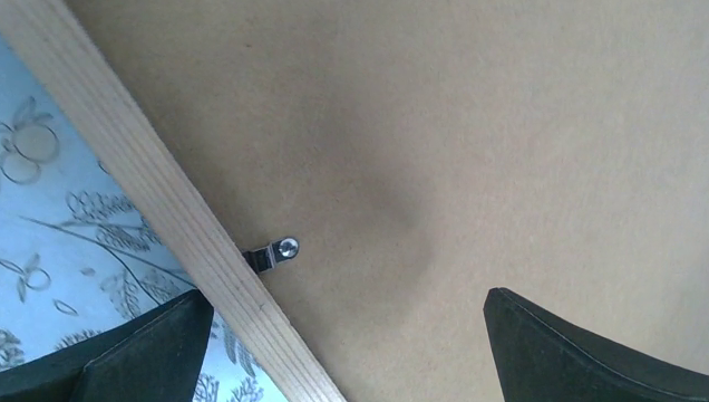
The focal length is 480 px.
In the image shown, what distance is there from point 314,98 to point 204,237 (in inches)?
2.22

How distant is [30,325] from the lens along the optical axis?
0.129 metres

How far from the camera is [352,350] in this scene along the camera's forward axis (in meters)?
0.171

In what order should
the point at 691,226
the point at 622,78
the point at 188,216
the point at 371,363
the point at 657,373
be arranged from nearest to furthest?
the point at 657,373, the point at 188,216, the point at 371,363, the point at 622,78, the point at 691,226

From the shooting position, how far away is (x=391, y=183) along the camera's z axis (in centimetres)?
17.2

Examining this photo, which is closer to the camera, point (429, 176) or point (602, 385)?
point (602, 385)

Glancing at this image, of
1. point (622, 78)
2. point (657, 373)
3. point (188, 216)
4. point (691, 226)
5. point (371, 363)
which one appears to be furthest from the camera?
point (691, 226)

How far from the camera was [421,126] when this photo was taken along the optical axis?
17.4cm

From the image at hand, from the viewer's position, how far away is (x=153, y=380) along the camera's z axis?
0.343ft

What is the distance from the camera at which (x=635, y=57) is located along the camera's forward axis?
0.746ft

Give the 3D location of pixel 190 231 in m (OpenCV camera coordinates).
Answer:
(-0.044, 0.008, 0.129)

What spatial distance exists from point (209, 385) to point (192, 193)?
0.069 m

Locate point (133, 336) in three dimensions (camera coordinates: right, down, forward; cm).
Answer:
(-4.6, 2.8, 9.8)

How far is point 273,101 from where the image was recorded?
149 millimetres

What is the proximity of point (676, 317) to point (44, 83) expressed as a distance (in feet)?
1.074

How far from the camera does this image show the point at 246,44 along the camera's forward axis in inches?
5.63

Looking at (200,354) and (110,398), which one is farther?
(200,354)

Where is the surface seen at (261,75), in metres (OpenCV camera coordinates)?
(-0.028, -0.037, 0.146)

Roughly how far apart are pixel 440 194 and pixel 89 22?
0.124 metres

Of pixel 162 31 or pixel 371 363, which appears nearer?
pixel 162 31

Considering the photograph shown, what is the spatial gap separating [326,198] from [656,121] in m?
0.186

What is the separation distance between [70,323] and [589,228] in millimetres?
218

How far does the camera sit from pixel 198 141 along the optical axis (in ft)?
0.456
